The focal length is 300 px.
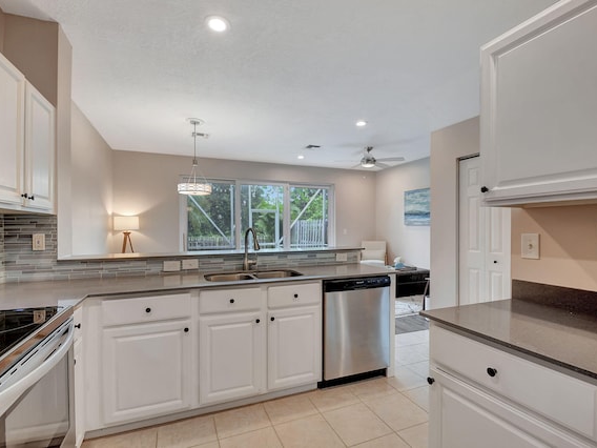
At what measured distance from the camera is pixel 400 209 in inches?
269

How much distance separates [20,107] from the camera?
160cm

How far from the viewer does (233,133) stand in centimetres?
441

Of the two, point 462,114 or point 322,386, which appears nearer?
point 322,386

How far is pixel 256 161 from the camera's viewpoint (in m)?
6.38

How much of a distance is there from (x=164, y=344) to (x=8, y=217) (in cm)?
137

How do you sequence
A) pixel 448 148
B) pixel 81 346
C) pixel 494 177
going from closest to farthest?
pixel 494 177
pixel 81 346
pixel 448 148

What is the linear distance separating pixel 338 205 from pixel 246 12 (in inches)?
220

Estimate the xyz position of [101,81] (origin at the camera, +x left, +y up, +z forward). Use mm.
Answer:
(1843, 1331, 2774)

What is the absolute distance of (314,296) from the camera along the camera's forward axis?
2289 millimetres

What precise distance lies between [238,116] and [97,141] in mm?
2190

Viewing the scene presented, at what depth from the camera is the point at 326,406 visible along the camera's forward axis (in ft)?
7.14

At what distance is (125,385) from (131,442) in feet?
1.10

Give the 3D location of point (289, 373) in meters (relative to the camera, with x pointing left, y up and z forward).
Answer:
(0.07, -1.11, 2.23)

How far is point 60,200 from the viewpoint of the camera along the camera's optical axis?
81.7 inches

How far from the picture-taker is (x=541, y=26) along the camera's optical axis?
1.19 meters

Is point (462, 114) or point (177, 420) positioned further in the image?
point (462, 114)

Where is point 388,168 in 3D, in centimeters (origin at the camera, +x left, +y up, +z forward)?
(-212, 131, 720)

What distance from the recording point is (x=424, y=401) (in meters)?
2.26

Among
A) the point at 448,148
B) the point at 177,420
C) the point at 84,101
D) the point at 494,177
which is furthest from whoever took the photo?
the point at 448,148

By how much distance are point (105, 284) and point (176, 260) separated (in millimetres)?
543

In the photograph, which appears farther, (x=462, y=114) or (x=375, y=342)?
(x=462, y=114)

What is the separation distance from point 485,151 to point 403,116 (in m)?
2.56
